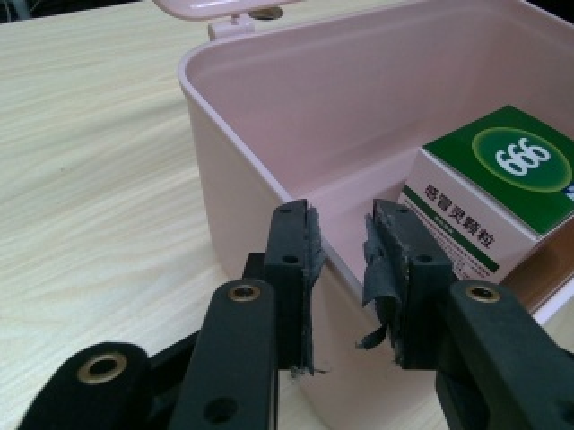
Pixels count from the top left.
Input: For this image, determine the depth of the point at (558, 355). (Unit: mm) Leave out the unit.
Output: 54
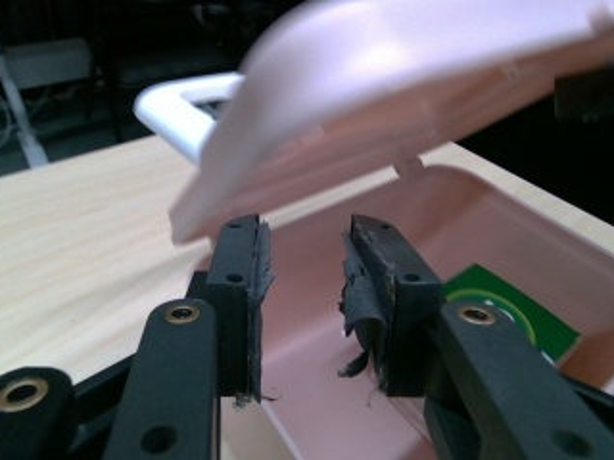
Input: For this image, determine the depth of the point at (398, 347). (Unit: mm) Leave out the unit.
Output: 78
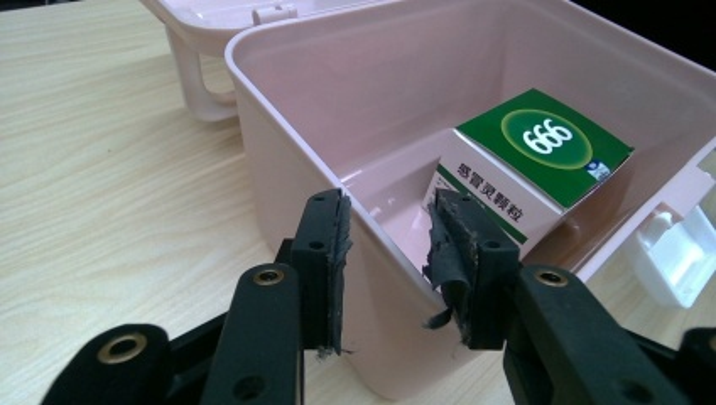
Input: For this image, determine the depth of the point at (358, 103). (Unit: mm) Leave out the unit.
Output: 239
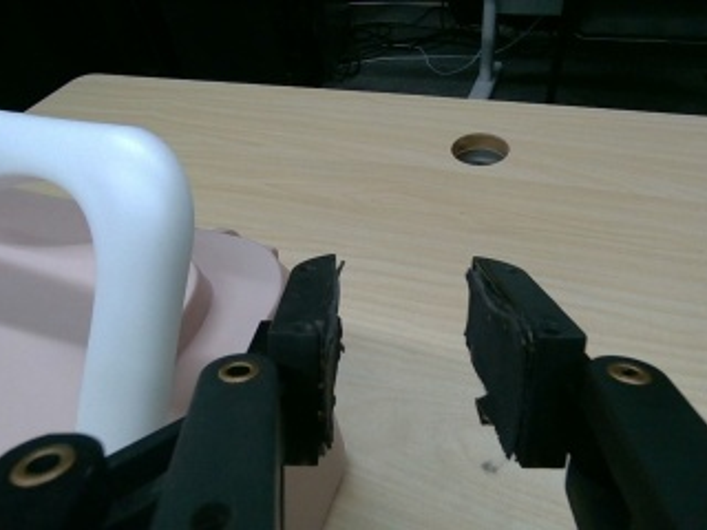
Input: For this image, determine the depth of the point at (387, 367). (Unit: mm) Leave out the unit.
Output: 283
